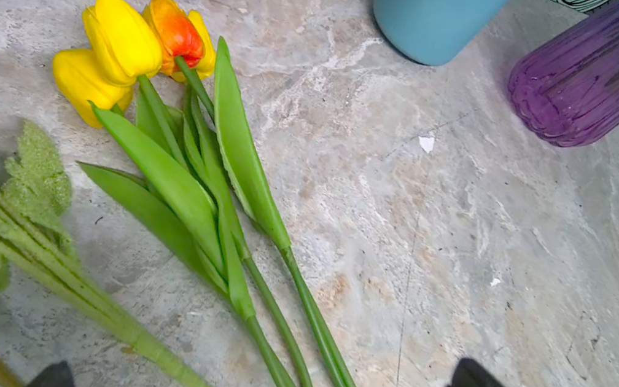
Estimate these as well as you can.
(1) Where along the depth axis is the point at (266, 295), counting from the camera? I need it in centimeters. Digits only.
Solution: 24.1
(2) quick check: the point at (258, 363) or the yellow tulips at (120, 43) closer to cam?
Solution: yellow tulips at (120, 43)
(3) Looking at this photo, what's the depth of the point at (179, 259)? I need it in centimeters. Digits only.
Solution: 22.8
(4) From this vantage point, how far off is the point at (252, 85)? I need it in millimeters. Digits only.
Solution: 307
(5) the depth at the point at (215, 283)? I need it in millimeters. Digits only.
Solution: 221
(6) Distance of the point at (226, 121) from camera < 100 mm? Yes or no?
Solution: No.
